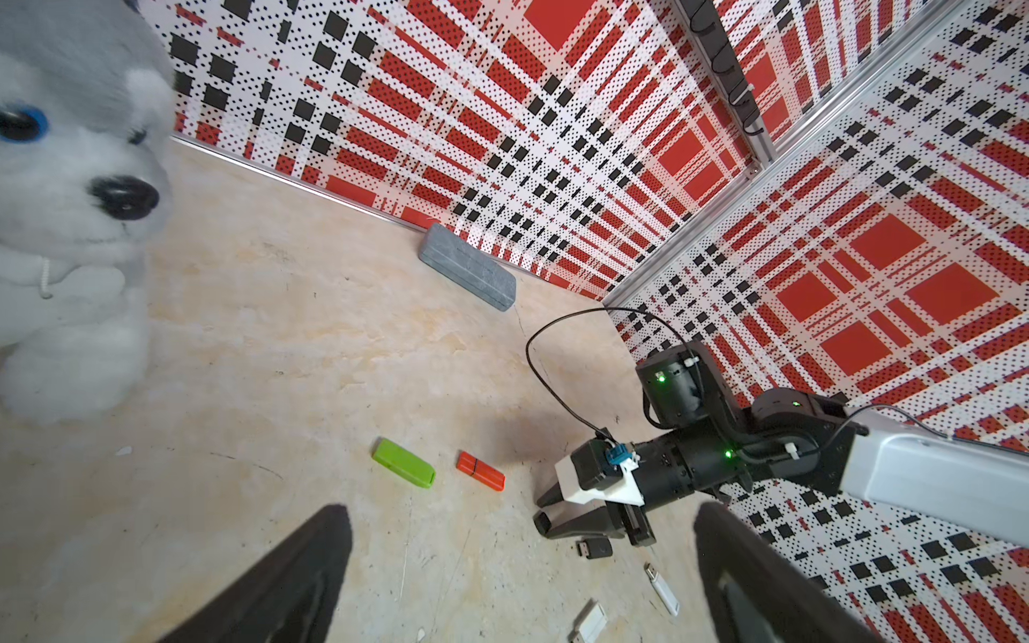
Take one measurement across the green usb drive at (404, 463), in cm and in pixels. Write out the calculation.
Actual size: about 5.8 cm
Edges: (376, 447), (433, 481)
Apparent size = sqrt((433 - 376)^2 + (481 - 447)^2) = 66 px
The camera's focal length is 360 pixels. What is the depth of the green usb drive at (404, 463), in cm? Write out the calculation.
Depth = focal length * actual size / apparent size = 360 * 5.8 / 66 = 31.6 cm
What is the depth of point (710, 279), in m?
0.832
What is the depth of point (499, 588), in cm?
32.2
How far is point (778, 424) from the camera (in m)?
0.323
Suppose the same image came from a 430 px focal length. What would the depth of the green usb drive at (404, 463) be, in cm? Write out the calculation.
Depth = focal length * actual size / apparent size = 430 * 5.8 / 66 = 37.8 cm
